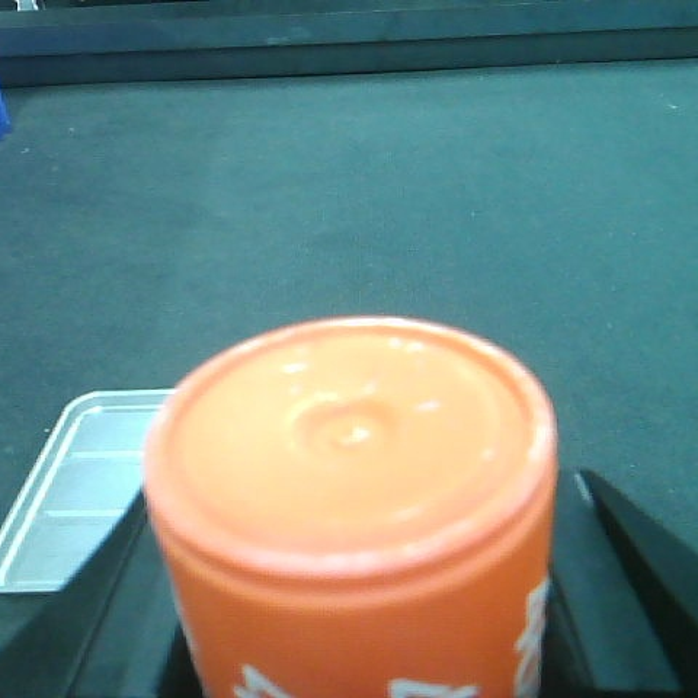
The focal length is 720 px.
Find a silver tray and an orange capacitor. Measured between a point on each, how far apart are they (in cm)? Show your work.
Silver tray: pixel (55, 502), depth ≈ 40.1 cm
Orange capacitor: pixel (354, 495), depth ≈ 7.1 cm
Offset across the image ≈ 18.7 cm
Depth offset = 40.1 - 7.1 = 33.0 cm
Straight-line distance = √(offset across the image² + depth offset²) = √(18.7² + 33.0²) = 37.9 cm
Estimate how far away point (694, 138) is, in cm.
76.2
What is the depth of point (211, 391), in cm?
8.6
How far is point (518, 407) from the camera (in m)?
0.079
